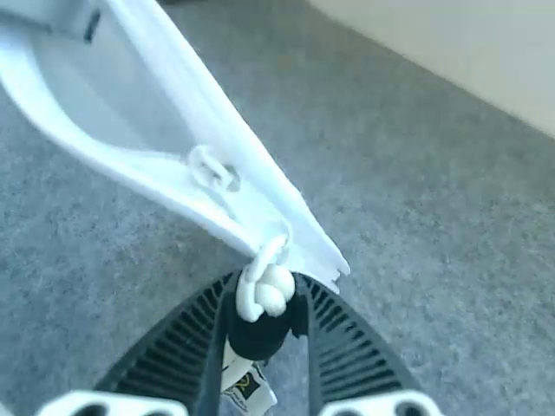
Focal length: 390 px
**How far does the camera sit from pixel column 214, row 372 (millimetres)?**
90 millimetres

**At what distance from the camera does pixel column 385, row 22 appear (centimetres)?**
53.6 centimetres

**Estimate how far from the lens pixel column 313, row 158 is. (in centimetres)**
35.8 centimetres

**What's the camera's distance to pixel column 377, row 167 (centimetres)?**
35.5 centimetres

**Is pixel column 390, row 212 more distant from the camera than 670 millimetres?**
no

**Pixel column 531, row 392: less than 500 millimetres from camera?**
yes

